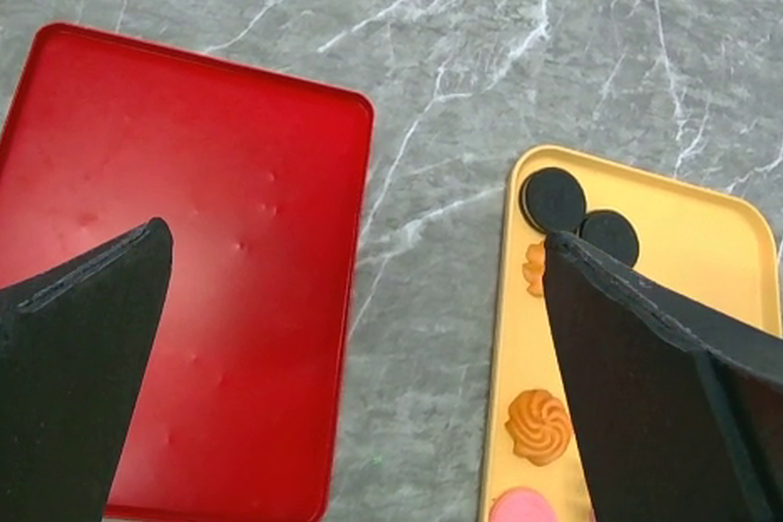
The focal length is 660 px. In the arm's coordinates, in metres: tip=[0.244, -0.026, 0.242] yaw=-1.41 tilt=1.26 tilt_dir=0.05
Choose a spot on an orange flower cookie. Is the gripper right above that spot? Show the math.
Orange flower cookie: at (541, 427)
Where the gripper would land: (229, 338)
Error right in the picture: about 0.182 m
Error up in the picture: about -0.044 m
Picture right, in the arm's axes = (cos(yaw), sin(yaw)) = (cos(-1.41), sin(-1.41)) = (0.160, -0.987)
Picture up, in the arm's axes = (-sin(yaw), cos(yaw)) = (0.987, 0.160)
Move = error right * picture right + error up * picture up = 0.182 * (0.160, -0.987) + (-0.044) * (0.987, 0.160) = (-0.014, -0.187) m
Goal = tip + move = (0.244, -0.026) + (-0.014, -0.187) = (0.230, -0.213) m
Distance to move = sqrt((-0.014)^2 + (-0.187)^2) = 0.188 m
Lined up (within 0.02 m)? 0.188 >= 0.02, so no
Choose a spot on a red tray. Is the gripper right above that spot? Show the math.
Red tray: at (127, 131)
Where the gripper would land: (229, 338)
Error right in the picture: about -0.067 m
Error up in the picture: about 0.111 m
Picture right, in the arm's axes = (cos(yaw), sin(yaw)) = (cos(-1.41), sin(-1.41)) = (0.160, -0.987)
Picture up, in the arm's axes = (-sin(yaw), cos(yaw)) = (0.987, 0.160)
Move = error right * picture right + error up * picture up = -0.067 * (0.160, -0.987) + 0.111 * (0.987, 0.160) = (0.099, 0.084) m
Goal = tip + move = (0.244, -0.026) + (0.099, 0.084) = (0.343, 0.058) m
Distance to move = sqrt(0.099^2 + 0.084^2) = 0.130 m
Lined up (within 0.02 m)? 0.130 >= 0.02, so no
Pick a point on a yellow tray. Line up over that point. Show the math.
Yellow tray: at (708, 248)
Where the gripper would land: (229, 338)
Error right in the picture: about 0.335 m
Error up in the picture: about 0.077 m
Picture right, in the arm's axes = (cos(yaw), sin(yaw)) = (cos(-1.41), sin(-1.41)) = (0.160, -0.987)
Picture up, in the arm's axes = (-sin(yaw), cos(yaw)) = (0.987, 0.160)
Move = error right * picture right + error up * picture up = 0.335 * (0.160, -0.987) + 0.077 * (0.987, 0.160) = (0.130, -0.318) m
Goal = tip + move = (0.244, -0.026) + (0.130, -0.318) = (0.374, -0.344) m
Distance to move = sqrt(0.130^2 + (-0.318)^2) = 0.344 m
Lined up already (within 0.02 m)? 0.344 >= 0.02, so no
